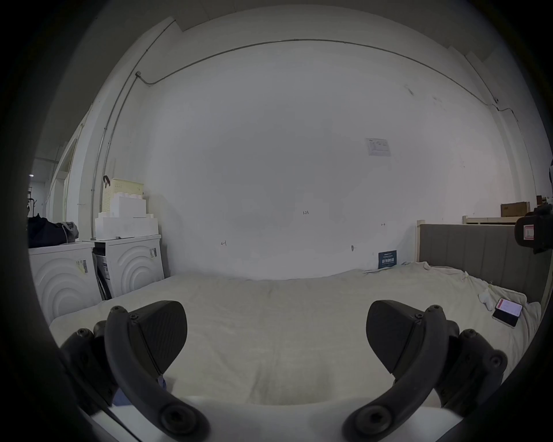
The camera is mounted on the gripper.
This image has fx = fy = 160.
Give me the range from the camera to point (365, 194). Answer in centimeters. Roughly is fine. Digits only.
112
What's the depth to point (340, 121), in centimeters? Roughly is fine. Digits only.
114
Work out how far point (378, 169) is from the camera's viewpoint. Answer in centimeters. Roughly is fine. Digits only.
111
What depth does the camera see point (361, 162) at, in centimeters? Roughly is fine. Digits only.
112
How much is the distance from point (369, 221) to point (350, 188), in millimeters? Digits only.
291
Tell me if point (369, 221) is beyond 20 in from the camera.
Yes
